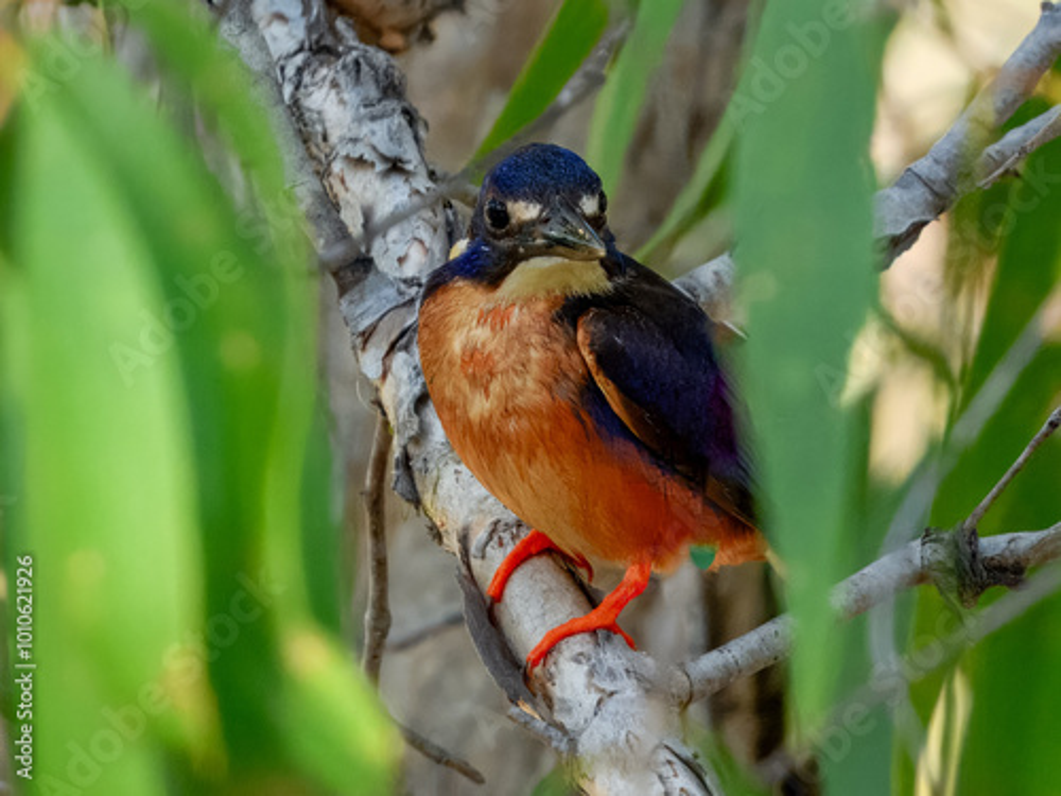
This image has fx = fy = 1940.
> Find the true width of the kingfisher @ [584, 387].
0.058m
> depth from camera for the kingfisher @ [584, 387]
0.394m
> How far is the thin twig @ [376, 555] from where the picture was taken?
0.442m
